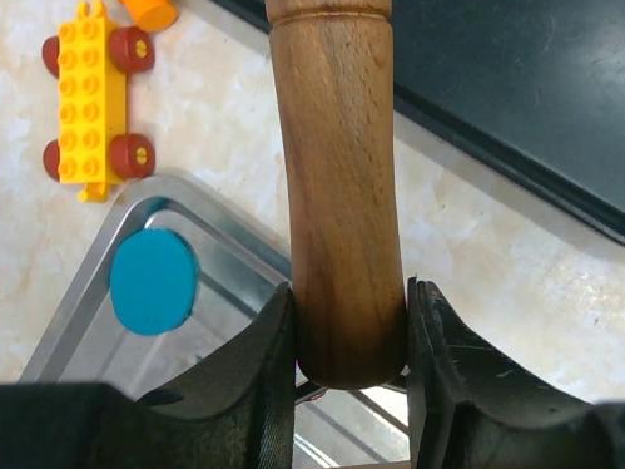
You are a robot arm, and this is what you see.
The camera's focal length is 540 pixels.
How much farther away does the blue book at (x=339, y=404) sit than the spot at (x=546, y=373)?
No blue book in view, so I can't say.
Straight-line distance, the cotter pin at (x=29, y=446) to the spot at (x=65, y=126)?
I'd need a view that shows the cotter pin, and this one doesn't.
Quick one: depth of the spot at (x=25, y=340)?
The estimated depth of the spot at (x=25, y=340) from the camera is 0.381 metres.
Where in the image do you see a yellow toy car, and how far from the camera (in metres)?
(x=92, y=99), 0.326 metres
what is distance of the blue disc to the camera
The range from the camera to the blue disc is 0.338 metres.
